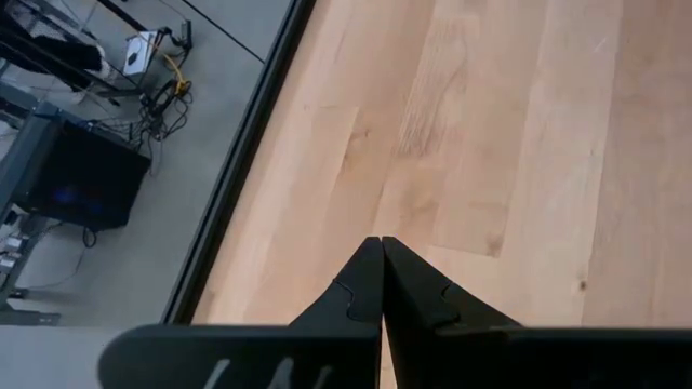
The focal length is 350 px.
<question>Depth of the spot at [251, 34] from the viewer?</question>
<answer>Roughly 7.2 feet.</answer>
<question>Could you check if the spot at [569, 84] is closer to the camera than 0.31 feet? (Y/N)</question>
<answer>N</answer>
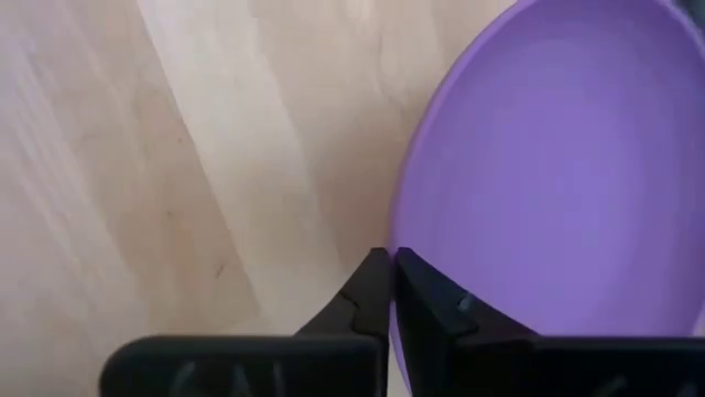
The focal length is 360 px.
<question>Depth of the spot at [520, 267] from the viewer?</question>
<answer>Roughly 0.5 feet.</answer>
<question>Could you check if the spot at [217, 258] is closer to the camera than 0.7 feet? (Y/N)</question>
<answer>Y</answer>
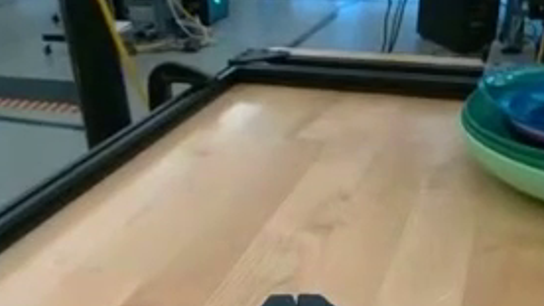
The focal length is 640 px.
<question>Depth of the spot at [519, 170] from the viewer?</question>
<answer>Roughly 1.5 feet.</answer>
<question>Could you check if the spot at [501, 194] is closer to the camera than 3 feet? (Y/N)</question>
<answer>Y</answer>
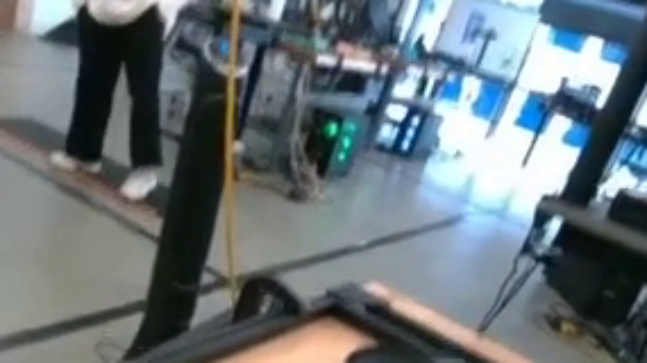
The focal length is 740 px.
<question>Depth of the spot at [645, 71] from the viewer?</question>
<answer>Roughly 4.0 feet.</answer>
<question>Could you check if the spot at [536, 123] is closer to the camera than 40 feet? (Y/N)</question>
<answer>Y</answer>
